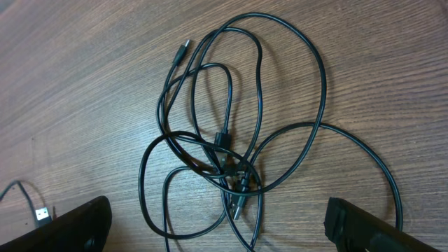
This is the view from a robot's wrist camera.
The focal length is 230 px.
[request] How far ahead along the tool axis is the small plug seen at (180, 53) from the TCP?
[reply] Around 6.5in to go.
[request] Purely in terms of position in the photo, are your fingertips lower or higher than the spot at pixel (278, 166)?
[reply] The fingertips are lower in the photo.
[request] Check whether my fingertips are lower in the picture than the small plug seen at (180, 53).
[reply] Yes.
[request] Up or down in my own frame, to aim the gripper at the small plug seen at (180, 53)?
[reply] Go up.
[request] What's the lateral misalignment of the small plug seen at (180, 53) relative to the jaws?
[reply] Probably 1.7in left.
